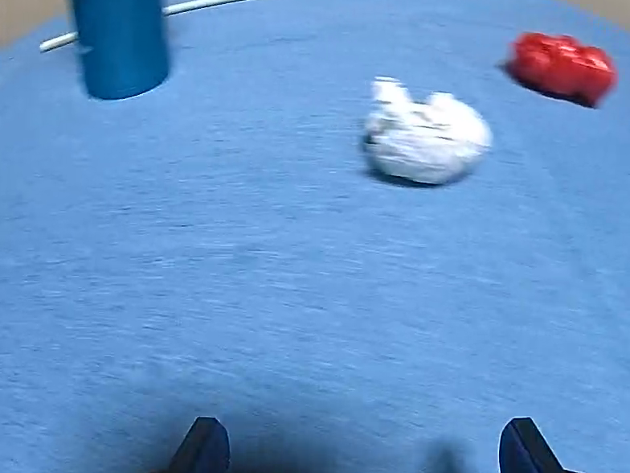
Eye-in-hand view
1. If the image is read out row by row starting from the top, is the crumpled white paper ball located at 427,139 reached after the red crumpled wrapper located at 562,65?
yes
2. In top-left-origin pixel coordinates, is the y of the red crumpled wrapper located at 562,65 minus the y of the crumpled white paper ball located at 427,139 negative or positive?
negative
3. Pulled directly away from the camera, would the crumpled white paper ball located at 427,139 lead the way ahead of the red crumpled wrapper located at 562,65?
no
4. A robot reported the red crumpled wrapper located at 562,65 as the less distant object compared with the crumpled white paper ball located at 427,139. Was that report accurate?
no
